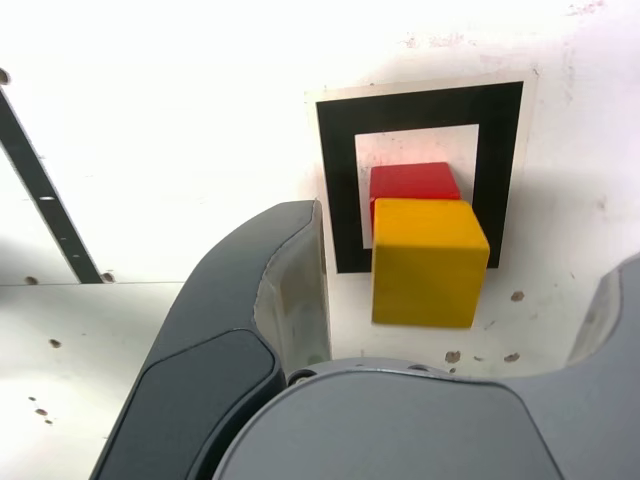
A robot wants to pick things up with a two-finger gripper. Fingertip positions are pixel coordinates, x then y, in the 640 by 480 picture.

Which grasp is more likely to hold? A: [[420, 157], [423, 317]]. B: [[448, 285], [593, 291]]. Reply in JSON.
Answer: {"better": "A", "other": "finger_hits_object"}

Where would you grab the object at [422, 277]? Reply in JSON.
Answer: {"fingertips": [[346, 248], [493, 245]]}

